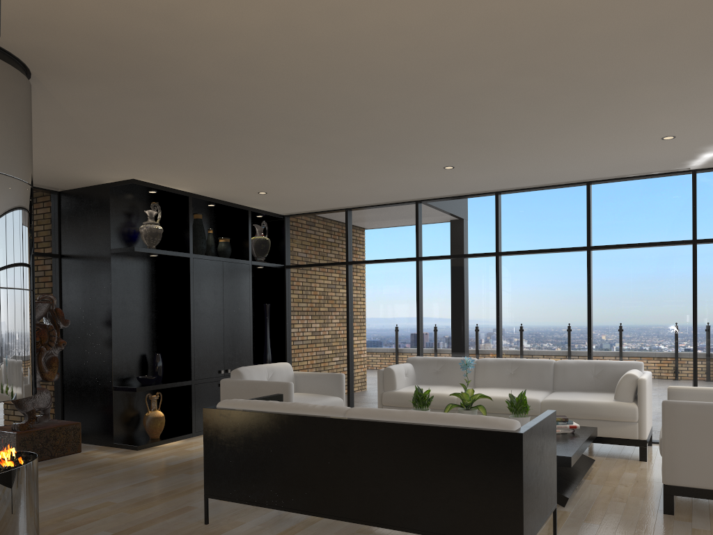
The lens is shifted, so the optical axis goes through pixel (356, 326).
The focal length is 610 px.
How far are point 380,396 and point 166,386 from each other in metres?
2.30

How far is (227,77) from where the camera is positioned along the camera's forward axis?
363cm

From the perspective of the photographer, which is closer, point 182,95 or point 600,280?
point 182,95

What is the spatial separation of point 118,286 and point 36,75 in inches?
122

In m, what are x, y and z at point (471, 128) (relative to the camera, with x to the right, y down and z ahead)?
(0.87, -1.50, 4.66)

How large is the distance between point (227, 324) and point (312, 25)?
4.82m

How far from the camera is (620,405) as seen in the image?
556cm

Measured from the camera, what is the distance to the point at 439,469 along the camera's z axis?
3152 millimetres

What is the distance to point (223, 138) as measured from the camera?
191 inches

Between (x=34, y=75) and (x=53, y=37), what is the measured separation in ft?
1.93

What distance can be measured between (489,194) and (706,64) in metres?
3.59

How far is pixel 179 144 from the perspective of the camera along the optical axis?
16.4 ft

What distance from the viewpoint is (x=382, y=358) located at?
7.79 meters

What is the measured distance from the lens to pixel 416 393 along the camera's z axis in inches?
211

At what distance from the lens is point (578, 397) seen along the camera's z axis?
589cm

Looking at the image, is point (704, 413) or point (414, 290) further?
point (414, 290)

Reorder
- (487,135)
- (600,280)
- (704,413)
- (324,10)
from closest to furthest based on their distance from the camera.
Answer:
1. (324,10)
2. (704,413)
3. (487,135)
4. (600,280)

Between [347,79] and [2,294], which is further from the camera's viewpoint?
[347,79]

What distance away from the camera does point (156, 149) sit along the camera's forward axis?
513cm

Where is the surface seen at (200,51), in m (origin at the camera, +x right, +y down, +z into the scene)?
(-0.83, -1.46, 3.28)

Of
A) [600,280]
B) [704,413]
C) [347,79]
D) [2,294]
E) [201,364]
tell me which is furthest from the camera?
[201,364]

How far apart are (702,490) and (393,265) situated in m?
4.53

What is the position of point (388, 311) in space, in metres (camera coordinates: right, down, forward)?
(0.40, -0.19, 7.75)
